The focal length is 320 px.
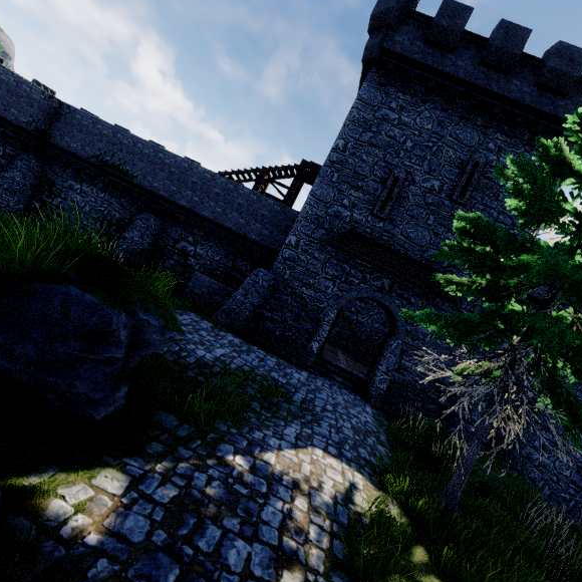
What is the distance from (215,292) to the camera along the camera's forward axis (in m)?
16.2

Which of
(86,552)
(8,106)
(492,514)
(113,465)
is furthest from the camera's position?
(8,106)

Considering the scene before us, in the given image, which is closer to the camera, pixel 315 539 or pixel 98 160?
pixel 315 539

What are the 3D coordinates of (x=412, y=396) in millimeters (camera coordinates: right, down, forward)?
(5243, 4530, 13840)

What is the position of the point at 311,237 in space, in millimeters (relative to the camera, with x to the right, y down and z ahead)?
(952, -2458, 14564)

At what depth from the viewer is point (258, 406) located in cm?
797

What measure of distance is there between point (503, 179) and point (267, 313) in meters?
9.98

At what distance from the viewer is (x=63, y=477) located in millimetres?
3346

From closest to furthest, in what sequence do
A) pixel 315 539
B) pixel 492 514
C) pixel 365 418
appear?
pixel 315 539, pixel 492 514, pixel 365 418

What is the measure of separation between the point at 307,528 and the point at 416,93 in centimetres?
1659

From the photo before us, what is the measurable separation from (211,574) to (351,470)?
414cm

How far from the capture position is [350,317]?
72.8 ft

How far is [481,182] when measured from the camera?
547 inches

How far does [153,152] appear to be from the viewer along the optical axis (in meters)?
18.7

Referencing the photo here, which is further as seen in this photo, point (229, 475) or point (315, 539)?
point (229, 475)

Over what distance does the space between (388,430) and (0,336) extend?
34.6 feet

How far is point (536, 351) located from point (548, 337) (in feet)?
6.40

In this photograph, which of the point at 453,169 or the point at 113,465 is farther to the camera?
the point at 453,169

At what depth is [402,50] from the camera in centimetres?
1387

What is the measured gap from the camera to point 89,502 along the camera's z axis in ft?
10.5

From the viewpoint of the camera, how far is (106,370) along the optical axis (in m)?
4.19

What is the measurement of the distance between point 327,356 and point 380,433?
632cm

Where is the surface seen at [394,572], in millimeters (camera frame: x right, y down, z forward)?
(1362, 3673, 4293)
